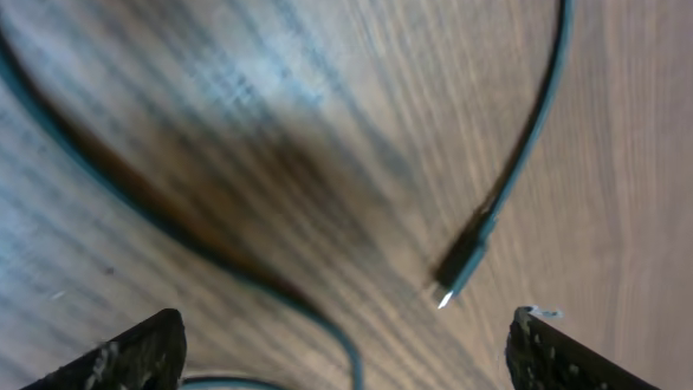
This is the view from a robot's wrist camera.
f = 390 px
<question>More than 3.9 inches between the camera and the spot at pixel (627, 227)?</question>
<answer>yes</answer>
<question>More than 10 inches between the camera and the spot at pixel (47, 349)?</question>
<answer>no</answer>
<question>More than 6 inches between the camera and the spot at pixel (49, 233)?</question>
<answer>no</answer>
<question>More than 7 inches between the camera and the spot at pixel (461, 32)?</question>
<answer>no</answer>
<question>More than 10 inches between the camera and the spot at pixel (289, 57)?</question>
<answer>no</answer>
